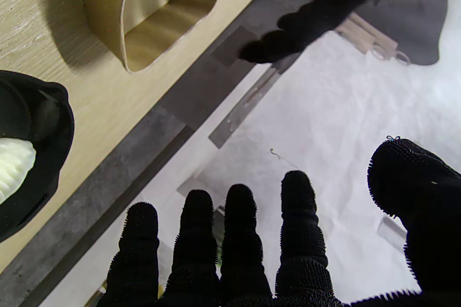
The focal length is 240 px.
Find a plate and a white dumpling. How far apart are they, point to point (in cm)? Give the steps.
Plate: at (51, 124), depth ≈ 20.7 cm
White dumpling: at (0, 171), depth ≈ 18.7 cm
Difference across the image ≈ 4.7 cm
Depth difference = 20.7 - 18.7 = 2.0 cm
Straight-line distance = √(difference across the image² + depth difference²) = √(4.7² + 2.0²) = 5.1 cm
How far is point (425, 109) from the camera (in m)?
0.658
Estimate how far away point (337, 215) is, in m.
0.507
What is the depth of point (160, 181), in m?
0.449
